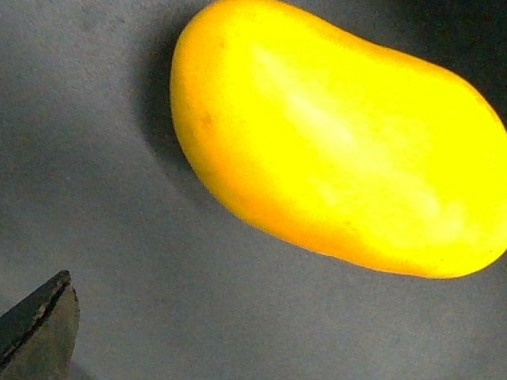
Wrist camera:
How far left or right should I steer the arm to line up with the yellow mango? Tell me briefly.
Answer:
Should be 1.8 centimeters right.
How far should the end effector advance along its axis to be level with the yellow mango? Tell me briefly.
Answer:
Around 3.0 centimeters to go.
